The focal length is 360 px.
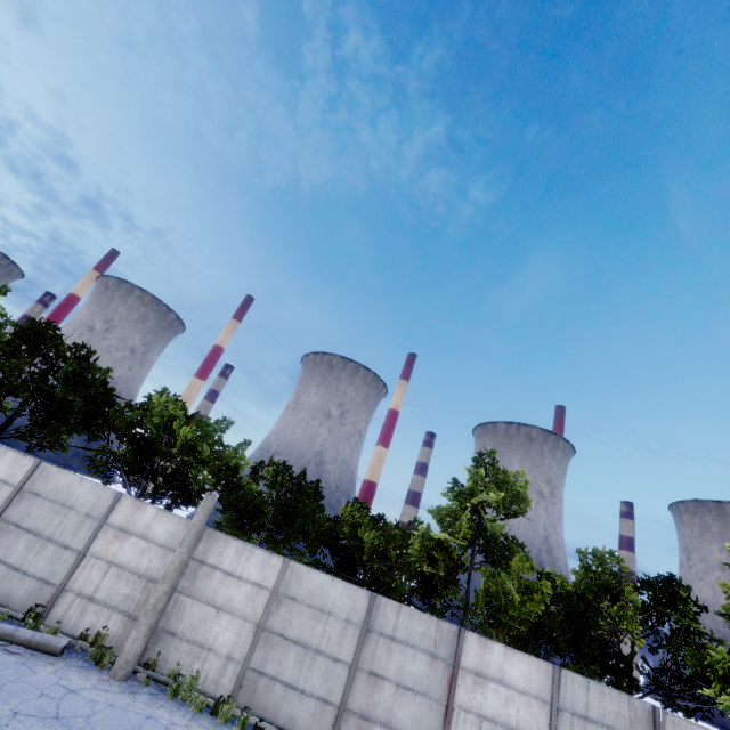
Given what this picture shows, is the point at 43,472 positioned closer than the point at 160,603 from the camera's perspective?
No

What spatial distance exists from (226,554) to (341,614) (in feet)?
13.0

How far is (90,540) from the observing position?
1126 cm

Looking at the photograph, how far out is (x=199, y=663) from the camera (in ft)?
33.4

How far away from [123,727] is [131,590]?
12.7 ft

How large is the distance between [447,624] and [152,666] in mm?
8456

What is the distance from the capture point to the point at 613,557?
18375mm

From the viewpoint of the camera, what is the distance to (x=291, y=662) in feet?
34.1

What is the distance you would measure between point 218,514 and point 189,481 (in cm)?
5641

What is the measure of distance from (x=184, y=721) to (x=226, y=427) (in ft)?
44.9

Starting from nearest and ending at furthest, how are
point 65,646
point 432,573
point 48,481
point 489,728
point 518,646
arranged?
point 65,646 < point 489,728 < point 48,481 < point 432,573 < point 518,646

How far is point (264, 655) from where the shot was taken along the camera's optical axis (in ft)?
34.1

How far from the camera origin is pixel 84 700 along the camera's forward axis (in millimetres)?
7887

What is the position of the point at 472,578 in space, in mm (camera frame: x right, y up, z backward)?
(20912, -41492, -70812)

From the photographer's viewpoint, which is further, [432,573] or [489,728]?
[432,573]

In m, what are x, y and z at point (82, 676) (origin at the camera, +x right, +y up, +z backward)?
(-6.72, -7.43, -8.69)

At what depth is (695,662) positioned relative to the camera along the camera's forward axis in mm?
15516

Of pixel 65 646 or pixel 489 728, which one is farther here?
pixel 489 728

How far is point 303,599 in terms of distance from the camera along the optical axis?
11070mm

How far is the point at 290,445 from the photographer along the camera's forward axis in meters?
78.4

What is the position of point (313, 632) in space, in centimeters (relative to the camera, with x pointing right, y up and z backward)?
(-153, -786, -1073)

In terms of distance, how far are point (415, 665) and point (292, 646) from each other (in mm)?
3645

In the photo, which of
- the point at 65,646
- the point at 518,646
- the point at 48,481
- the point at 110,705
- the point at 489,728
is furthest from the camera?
the point at 518,646
